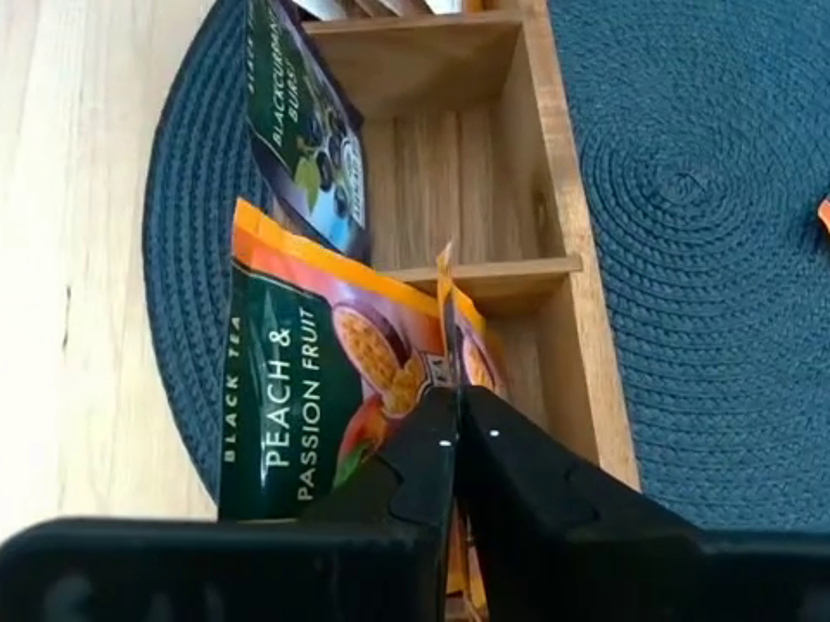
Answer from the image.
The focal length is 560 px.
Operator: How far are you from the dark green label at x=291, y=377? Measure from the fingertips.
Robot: 3 centimetres
